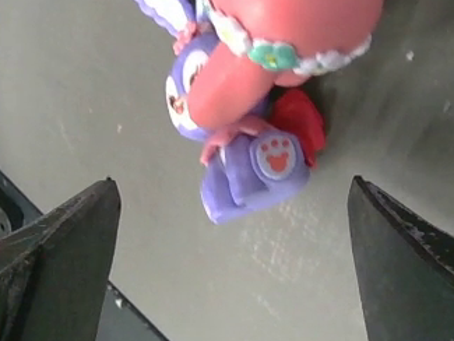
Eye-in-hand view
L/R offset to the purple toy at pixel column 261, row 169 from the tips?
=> right 0.8 centimetres
